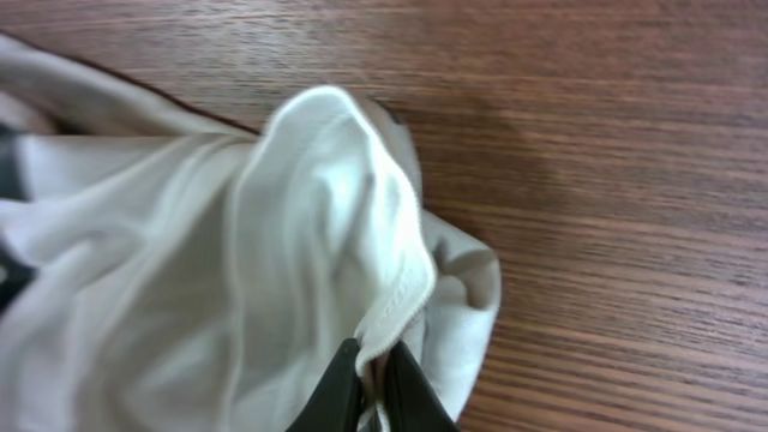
Prompt: right of the claw: the cloth at (231, 247)?
Response: no

Prompt: Where does the cloth at (231, 247) lie vertically with respect to the gripper's line of approach, according to the wrist camera (centimetres)? Roughly is fine. Answer in a sentence.
Response: In the wrist view, the vertical jog that puts the tool tip in line with the cloth at (231, 247) is 1 cm up.

